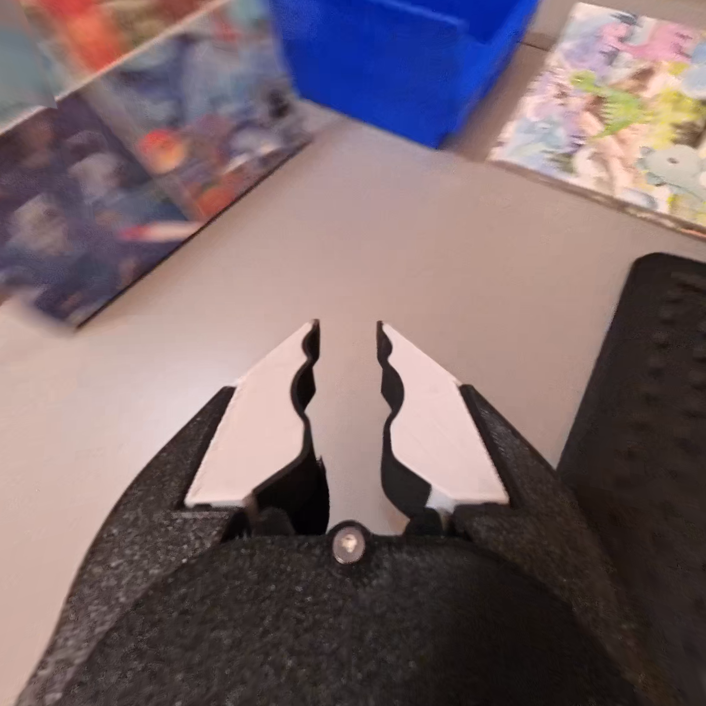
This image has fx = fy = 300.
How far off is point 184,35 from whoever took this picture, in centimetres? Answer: 21.1cm.
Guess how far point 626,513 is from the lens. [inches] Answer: 7.0in.
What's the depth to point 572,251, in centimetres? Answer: 26.4cm.
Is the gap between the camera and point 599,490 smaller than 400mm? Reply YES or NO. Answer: YES.
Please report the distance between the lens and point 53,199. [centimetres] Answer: 20.4cm.
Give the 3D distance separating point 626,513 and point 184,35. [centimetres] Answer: 43.1cm.
